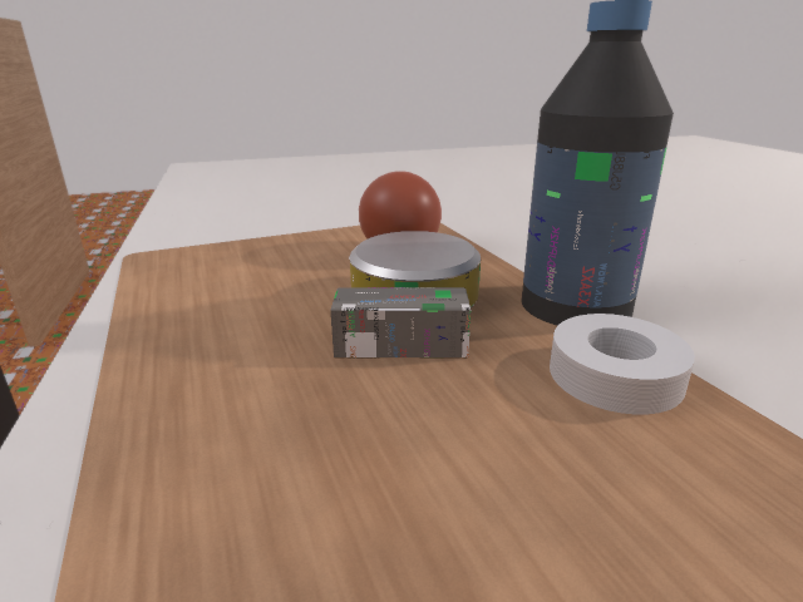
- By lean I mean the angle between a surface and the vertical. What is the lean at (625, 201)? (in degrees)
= 0
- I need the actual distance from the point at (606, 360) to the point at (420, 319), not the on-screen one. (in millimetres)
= 92
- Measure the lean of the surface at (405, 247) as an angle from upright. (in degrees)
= 90
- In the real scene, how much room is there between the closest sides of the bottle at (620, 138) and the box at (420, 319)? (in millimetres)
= 52
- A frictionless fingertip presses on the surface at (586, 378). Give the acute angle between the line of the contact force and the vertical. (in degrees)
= 90
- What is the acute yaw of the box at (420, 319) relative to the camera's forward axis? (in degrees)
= 89
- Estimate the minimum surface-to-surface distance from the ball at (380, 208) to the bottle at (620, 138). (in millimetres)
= 85
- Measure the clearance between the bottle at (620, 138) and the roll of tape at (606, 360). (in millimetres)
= 16
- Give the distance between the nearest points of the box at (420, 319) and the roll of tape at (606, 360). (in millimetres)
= 43
